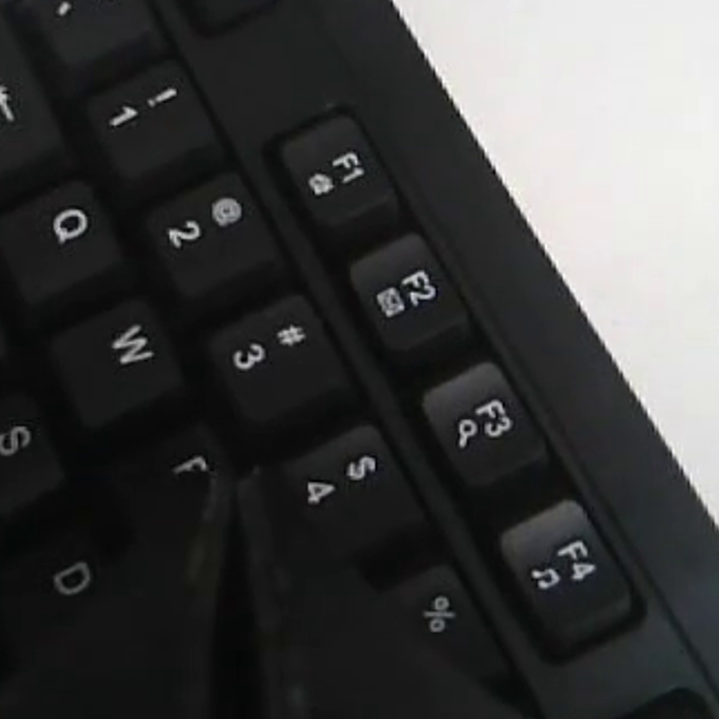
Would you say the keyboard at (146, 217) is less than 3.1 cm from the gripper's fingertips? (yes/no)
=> no
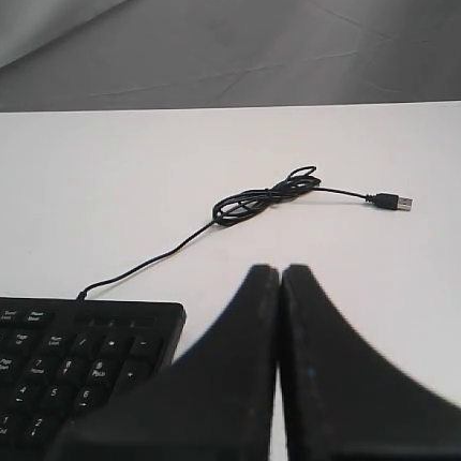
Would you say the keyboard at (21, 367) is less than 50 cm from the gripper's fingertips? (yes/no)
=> yes
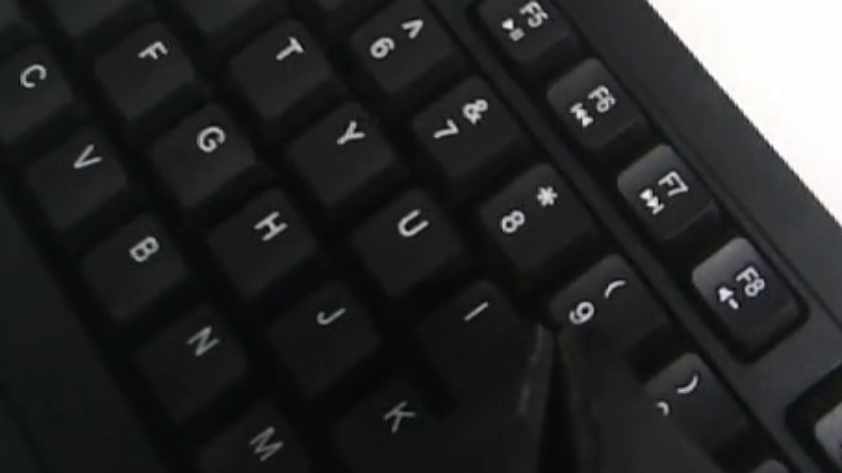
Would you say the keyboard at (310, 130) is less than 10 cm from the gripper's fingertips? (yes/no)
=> yes
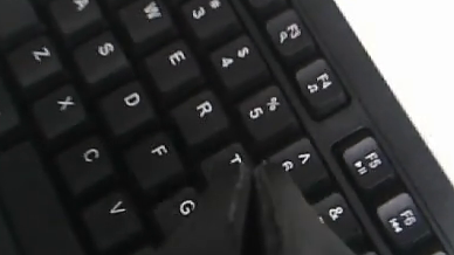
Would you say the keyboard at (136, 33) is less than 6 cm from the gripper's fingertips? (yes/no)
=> no
